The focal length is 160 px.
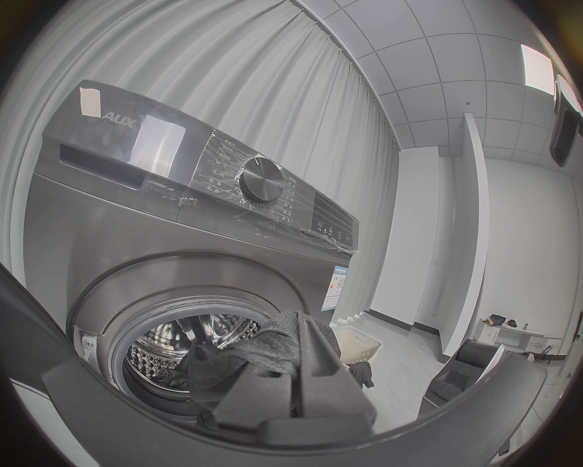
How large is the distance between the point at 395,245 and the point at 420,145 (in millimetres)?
1913

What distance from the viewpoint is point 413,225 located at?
201.3 centimetres

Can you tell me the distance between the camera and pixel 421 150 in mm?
2118

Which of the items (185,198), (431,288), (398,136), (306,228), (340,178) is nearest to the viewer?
(185,198)

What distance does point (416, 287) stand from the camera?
69.84 inches

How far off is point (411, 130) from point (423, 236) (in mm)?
1736

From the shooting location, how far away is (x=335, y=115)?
1.093 m

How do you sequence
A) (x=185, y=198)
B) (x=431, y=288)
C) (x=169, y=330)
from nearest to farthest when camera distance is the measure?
(x=185, y=198) < (x=169, y=330) < (x=431, y=288)

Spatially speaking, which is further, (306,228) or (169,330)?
(169,330)

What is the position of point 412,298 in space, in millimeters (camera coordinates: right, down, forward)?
(1702, 919, 1771)

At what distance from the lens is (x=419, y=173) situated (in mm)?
2090

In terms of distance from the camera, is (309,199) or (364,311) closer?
(309,199)

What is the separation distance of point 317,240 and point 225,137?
0.214 metres

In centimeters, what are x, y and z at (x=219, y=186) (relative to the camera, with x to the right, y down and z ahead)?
(-8.1, -5.3, 16.6)

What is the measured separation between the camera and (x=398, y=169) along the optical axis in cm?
236.4

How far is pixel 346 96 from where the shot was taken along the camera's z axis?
46.19 inches

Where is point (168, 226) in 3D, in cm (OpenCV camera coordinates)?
(-13.1, -0.6, 14.3)

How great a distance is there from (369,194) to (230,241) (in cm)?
172.3

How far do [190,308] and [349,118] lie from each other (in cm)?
171.8

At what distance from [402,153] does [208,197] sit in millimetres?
3417

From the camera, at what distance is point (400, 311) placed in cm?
181.8

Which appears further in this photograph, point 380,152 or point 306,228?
point 380,152

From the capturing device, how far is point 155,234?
13.6 cm
